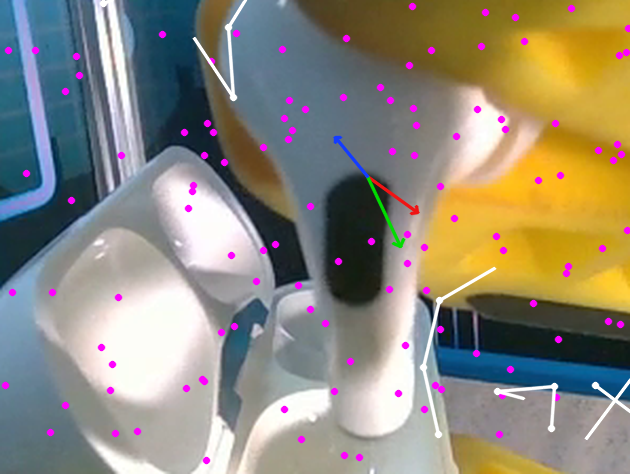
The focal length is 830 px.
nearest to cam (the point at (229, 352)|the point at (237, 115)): the point at (237, 115)
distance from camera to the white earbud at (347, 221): 5.0cm
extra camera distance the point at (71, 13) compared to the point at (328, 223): 74.2cm
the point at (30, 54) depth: 75.8cm
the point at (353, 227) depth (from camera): 5.0cm
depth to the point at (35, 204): 77.6cm
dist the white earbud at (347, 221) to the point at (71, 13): 81.1cm
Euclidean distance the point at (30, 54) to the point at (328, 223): 77.5cm
